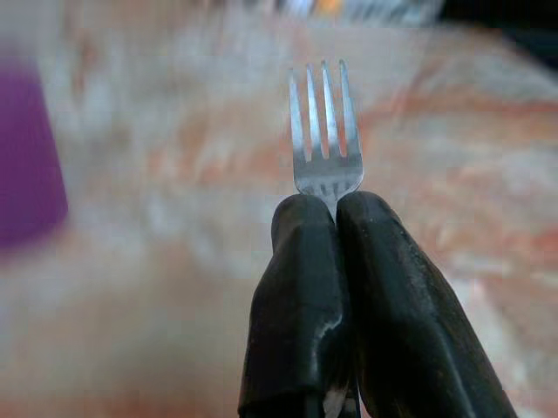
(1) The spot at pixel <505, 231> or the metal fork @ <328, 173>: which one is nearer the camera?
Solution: The metal fork @ <328, 173>
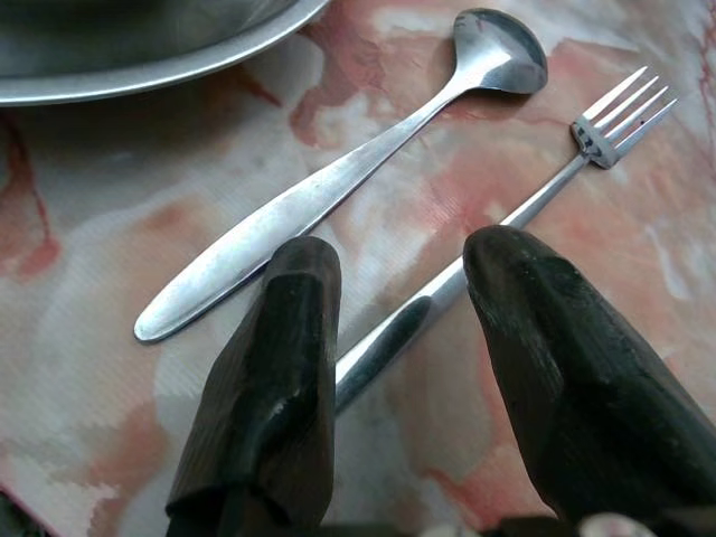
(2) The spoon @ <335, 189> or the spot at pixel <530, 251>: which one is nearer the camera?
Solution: The spot at pixel <530, 251>
